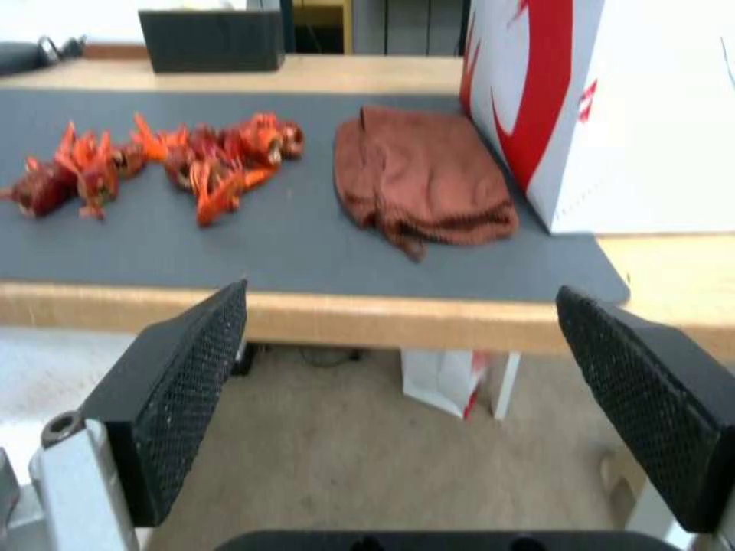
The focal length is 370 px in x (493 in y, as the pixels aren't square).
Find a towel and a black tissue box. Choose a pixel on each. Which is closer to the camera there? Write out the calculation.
Towel: pixel (417, 177), depth: about 34.1 cm
Black tissue box: pixel (187, 40), depth: about 66.5 cm
Compare the depths: 34.1 < 66.5
Closer to the camera: towel
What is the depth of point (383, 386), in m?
1.22
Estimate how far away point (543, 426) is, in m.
1.12
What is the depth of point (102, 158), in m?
0.34
